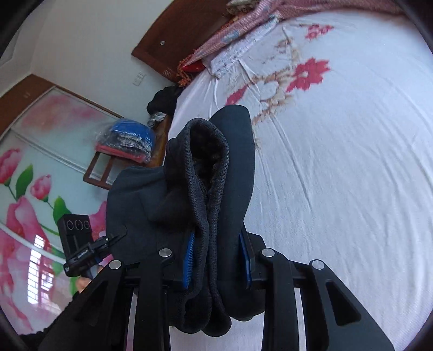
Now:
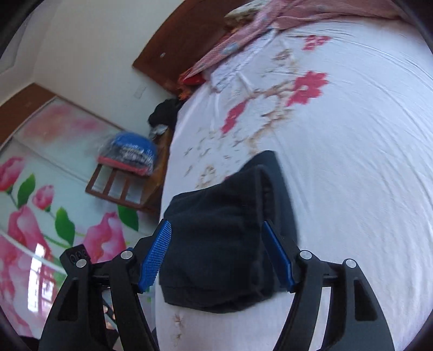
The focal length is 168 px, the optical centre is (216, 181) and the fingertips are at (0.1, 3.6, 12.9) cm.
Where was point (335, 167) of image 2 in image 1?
[336, 153]
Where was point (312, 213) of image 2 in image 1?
[312, 200]
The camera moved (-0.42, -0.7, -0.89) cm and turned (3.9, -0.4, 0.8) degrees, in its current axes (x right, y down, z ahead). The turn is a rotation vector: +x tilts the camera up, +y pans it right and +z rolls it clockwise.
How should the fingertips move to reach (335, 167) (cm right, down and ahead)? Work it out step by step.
Same point in image 1: (336, 153)
Lens distortion: too large to triangulate
Depth by eye ≈ 18.0 cm
Right of the camera ≈ 15.8 cm
Down from the camera ≈ -1.8 cm
From the fingertips = (right, down, depth) − fingertips = (15.8, -1.8, 18.0) − (0.1, 3.6, 12.9) = (15.7, -5.4, 5.1) cm
Would closing now pinch that exact spot? no
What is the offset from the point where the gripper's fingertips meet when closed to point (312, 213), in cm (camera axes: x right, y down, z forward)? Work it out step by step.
Same point in image 1: (312, 200)
Lens distortion: too large to triangulate
Depth by eye ≈ 18.4 cm
Right of the camera ≈ 12.3 cm
Down from the camera ≈ 4.1 cm
From the fingertips = (right, down, depth) − fingertips = (12.3, 4.1, 18.4) − (0.1, 3.6, 12.9) = (12.2, 0.5, 5.5) cm
Would closing now pinch that exact spot? no
